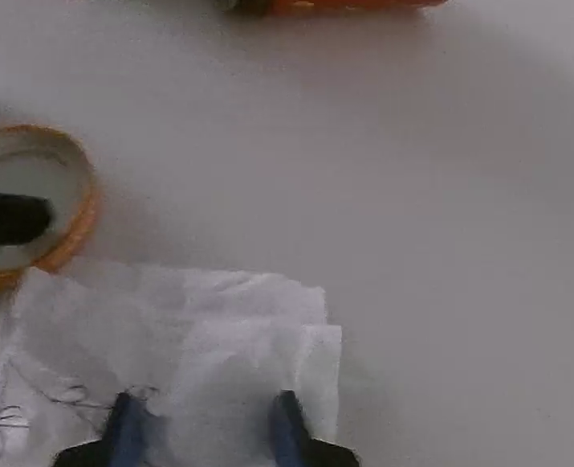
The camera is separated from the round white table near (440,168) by 0.18 metres.
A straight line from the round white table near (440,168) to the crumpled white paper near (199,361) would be 0.11 metres long.
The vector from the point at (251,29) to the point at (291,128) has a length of 0.06 metres.
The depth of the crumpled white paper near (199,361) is 0.12 metres.
